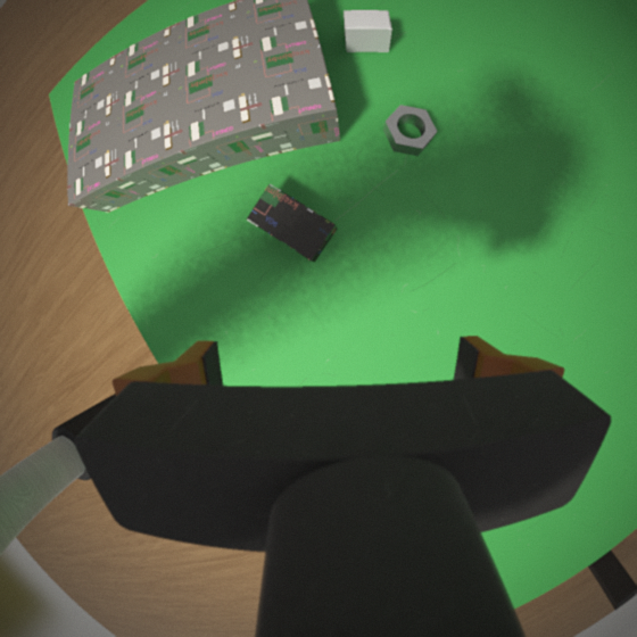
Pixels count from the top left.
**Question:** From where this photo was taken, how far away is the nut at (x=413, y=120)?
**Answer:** ~231 mm

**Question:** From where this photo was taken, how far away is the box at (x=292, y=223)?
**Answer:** ~240 mm

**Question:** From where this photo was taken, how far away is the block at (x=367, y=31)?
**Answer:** ~198 mm

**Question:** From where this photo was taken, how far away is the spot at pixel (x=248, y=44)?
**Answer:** ~185 mm

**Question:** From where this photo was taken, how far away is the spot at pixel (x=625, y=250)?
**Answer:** ~229 mm

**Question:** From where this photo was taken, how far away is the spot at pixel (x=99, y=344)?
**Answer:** ~1149 mm

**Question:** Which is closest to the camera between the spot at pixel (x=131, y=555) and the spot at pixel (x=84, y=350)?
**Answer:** The spot at pixel (x=84, y=350)

